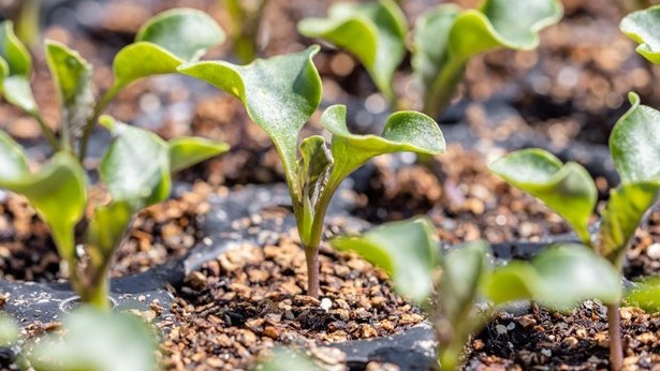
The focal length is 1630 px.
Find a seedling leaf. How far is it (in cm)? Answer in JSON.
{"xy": [270, 95], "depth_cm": 29.6}
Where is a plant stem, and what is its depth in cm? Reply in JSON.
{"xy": [615, 338], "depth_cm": 27.5}
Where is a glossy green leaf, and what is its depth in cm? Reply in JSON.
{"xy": [19, 179], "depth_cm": 25.4}
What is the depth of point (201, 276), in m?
0.308
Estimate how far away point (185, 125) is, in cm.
37.5
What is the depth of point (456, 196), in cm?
33.8
